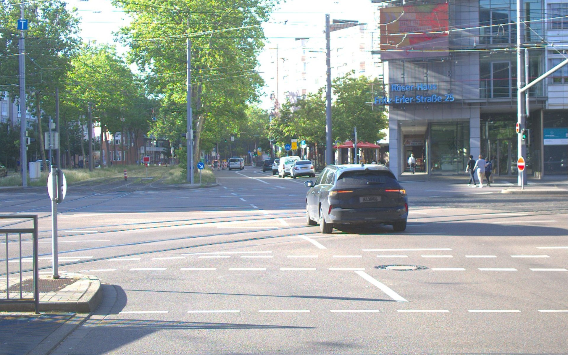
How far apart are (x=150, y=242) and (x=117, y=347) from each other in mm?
11173

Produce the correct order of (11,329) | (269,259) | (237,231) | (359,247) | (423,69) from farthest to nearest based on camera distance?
(423,69)
(237,231)
(359,247)
(269,259)
(11,329)

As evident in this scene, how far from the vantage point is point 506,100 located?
6213 cm

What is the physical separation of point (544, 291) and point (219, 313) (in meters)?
4.08

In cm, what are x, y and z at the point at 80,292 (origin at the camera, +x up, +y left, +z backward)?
(-127, 218, -1094)

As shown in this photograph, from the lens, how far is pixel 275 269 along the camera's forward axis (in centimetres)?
1425

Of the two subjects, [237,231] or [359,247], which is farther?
[237,231]

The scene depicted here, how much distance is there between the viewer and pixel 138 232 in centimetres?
2151

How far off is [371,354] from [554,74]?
2216 inches

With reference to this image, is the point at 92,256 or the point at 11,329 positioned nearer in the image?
the point at 11,329

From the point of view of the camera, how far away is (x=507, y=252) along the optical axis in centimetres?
1667

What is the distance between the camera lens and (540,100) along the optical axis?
61.8 meters

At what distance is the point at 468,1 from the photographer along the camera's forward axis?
2474 inches

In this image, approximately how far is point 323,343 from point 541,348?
5.92 feet

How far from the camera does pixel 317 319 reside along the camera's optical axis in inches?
389

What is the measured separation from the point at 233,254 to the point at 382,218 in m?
4.28

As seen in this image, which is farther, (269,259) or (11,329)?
(269,259)

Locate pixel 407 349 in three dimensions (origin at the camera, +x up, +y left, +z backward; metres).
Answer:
(-1.42, -1.02, -8.24)

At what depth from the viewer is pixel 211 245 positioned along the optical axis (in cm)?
1884

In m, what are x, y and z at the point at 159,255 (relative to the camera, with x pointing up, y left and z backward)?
(-1.35, 2.05, -16.89)

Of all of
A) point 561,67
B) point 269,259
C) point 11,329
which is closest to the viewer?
point 11,329

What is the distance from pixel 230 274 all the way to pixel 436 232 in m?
7.91

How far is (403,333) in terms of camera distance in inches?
353
